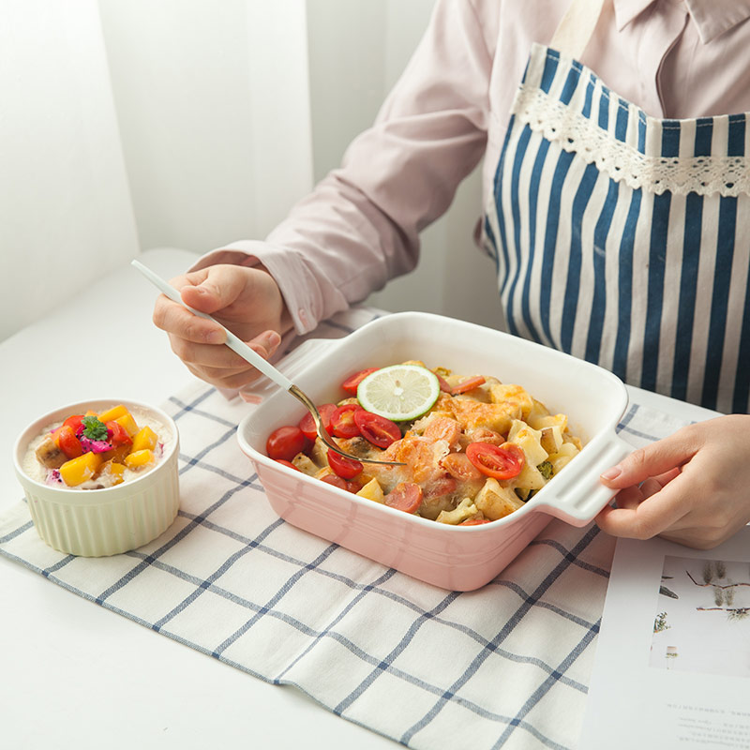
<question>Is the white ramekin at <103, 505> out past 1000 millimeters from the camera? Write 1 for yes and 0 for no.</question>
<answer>0</answer>
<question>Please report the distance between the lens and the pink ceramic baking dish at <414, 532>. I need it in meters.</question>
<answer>It's roughly 0.743 meters from the lens.</answer>
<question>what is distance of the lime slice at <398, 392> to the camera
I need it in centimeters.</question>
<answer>About 85.0 centimeters.</answer>
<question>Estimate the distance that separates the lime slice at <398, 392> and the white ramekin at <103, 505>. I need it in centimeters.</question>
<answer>Approximately 18.9 centimeters.</answer>
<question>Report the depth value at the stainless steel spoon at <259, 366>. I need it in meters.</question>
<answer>Maybe 0.835 meters.</answer>
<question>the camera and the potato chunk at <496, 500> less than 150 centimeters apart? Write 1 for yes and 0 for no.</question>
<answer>1</answer>
